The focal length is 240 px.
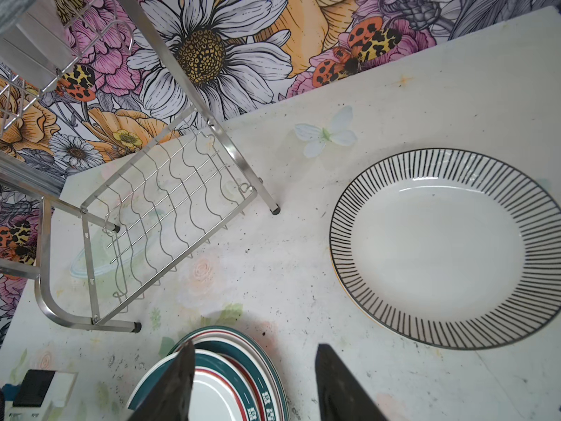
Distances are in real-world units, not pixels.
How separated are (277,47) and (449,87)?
0.912 feet

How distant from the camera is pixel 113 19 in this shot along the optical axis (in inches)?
14.36

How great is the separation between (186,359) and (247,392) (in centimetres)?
24.0

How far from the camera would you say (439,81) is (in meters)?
0.409

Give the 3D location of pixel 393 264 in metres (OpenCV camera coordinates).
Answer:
(0.131, 0.060, 0.292)

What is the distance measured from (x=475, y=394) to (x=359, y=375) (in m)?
0.104

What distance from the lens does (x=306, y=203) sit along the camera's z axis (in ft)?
1.263

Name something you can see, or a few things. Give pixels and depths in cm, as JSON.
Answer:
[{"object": "steel dish rack", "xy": [162, 204], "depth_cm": 48.6}]

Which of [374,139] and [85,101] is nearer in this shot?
[374,139]

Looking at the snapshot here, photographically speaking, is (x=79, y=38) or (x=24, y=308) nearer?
(x=79, y=38)

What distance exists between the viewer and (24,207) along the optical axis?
0.604 m

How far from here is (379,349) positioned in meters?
0.278

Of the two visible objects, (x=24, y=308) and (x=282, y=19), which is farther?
(x=24, y=308)

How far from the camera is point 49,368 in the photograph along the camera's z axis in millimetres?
399

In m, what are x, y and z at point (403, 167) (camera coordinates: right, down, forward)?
(0.149, -0.048, 0.313)

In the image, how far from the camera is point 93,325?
307 millimetres

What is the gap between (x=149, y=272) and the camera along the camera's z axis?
422 mm

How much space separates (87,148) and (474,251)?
2.646ft
